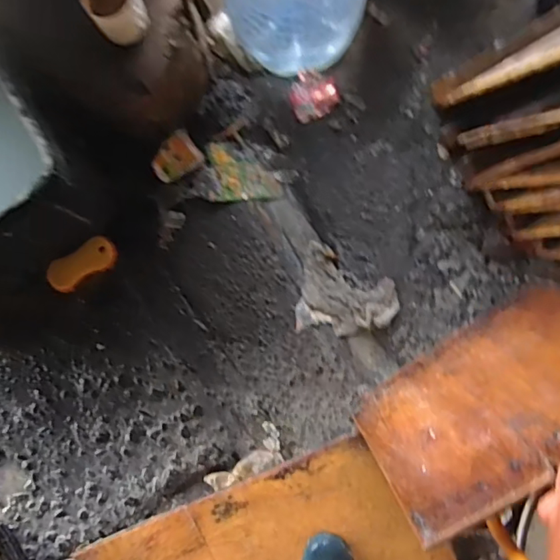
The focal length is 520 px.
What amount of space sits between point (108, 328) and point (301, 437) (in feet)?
1.586

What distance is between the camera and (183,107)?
3.619ft

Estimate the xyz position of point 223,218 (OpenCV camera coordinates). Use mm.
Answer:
(-121, -111, 1140)

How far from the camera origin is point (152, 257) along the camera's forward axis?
1.135 metres

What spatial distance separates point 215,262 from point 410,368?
461mm

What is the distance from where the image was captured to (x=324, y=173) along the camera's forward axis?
1.148 metres

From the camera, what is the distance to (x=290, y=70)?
3.804ft

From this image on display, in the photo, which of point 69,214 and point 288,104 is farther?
point 288,104

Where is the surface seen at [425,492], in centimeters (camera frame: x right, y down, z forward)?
(20.1, 29.5, 67.9)

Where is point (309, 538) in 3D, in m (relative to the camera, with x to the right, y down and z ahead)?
(0.062, 0.540, 0.992)

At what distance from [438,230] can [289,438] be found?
1.697 feet

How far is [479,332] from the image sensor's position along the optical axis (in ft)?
3.343

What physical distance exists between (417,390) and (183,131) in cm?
68.5

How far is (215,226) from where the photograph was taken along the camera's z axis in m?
1.141

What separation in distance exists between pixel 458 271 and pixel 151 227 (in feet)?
2.083

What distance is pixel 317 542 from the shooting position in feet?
3.193

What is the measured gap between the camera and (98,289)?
44.34 inches

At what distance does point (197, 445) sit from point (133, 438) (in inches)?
5.84

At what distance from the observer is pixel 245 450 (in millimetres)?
1090

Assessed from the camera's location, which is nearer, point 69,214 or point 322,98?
point 69,214
